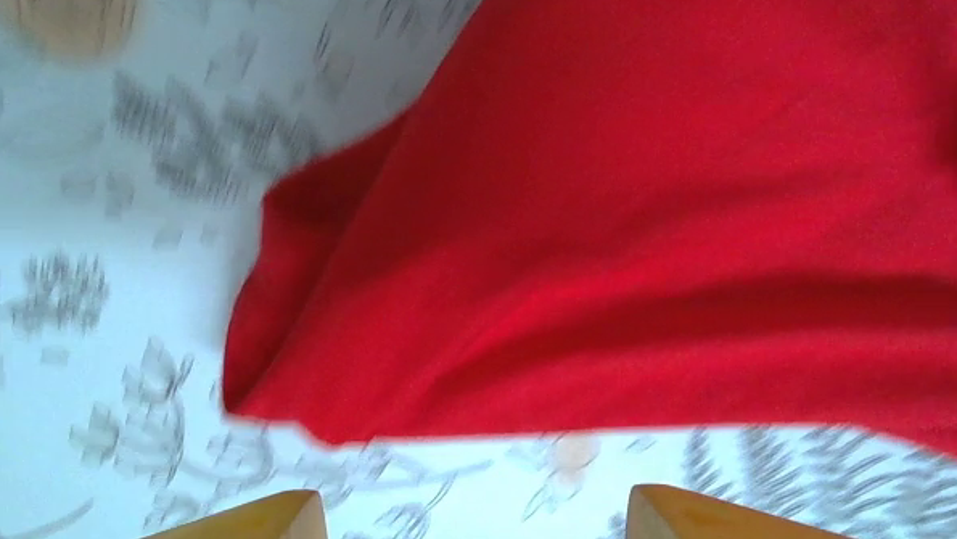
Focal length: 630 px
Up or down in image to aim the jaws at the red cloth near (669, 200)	up
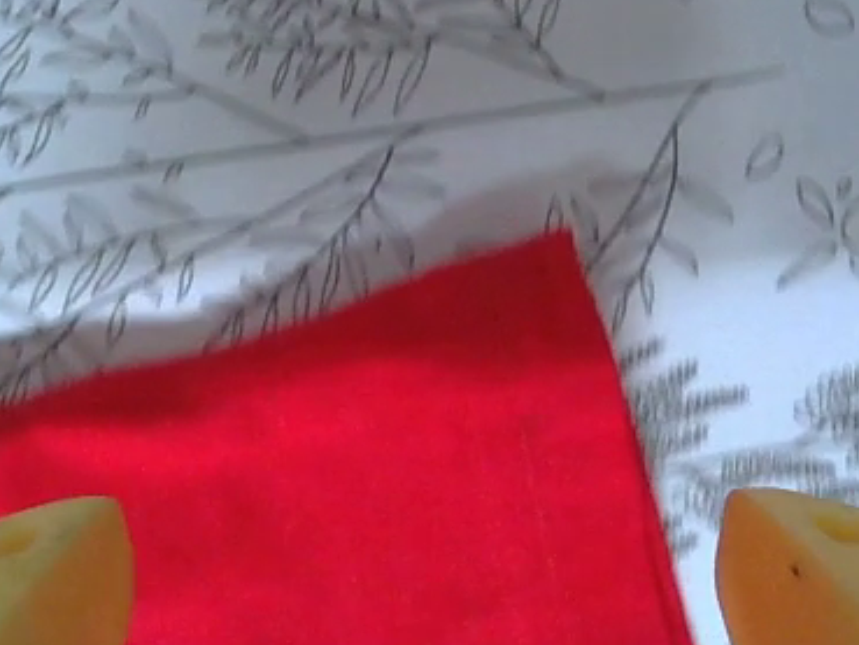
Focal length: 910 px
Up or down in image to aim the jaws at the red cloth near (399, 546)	down
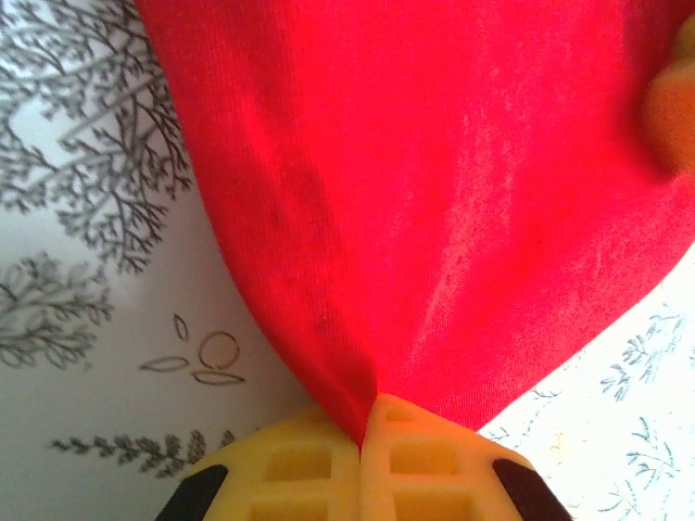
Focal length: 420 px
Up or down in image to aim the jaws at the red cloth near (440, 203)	up
